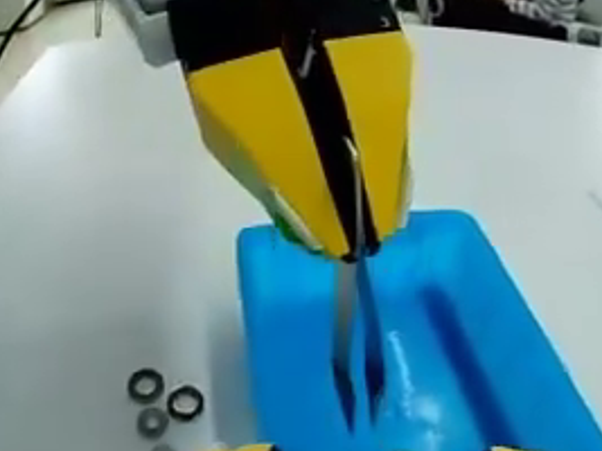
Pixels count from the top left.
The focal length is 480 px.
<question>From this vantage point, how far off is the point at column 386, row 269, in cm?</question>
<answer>It's 25.5 cm away.</answer>
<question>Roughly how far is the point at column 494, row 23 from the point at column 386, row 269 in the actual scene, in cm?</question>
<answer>Straight line: 214.2 cm.</answer>
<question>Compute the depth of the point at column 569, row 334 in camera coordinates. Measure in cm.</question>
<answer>The depth is 24.1 cm.</answer>
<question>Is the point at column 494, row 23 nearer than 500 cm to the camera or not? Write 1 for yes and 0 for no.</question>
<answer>1</answer>
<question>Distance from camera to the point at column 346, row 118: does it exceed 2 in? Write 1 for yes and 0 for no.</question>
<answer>1</answer>
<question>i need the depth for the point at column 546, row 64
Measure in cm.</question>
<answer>61.7 cm from the camera.</answer>
